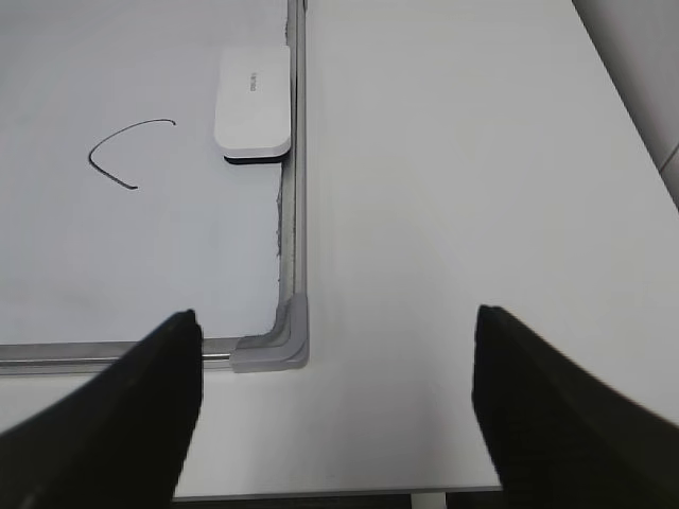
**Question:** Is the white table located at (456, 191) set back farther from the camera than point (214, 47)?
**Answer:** no

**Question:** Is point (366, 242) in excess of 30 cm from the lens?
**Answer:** yes

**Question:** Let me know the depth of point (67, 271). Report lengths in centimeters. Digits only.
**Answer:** 35.0

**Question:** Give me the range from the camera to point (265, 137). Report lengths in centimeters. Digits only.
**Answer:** 40.7

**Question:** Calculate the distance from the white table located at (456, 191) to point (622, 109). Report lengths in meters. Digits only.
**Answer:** 0.177

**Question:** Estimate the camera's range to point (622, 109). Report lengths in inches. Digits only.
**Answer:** 17.6

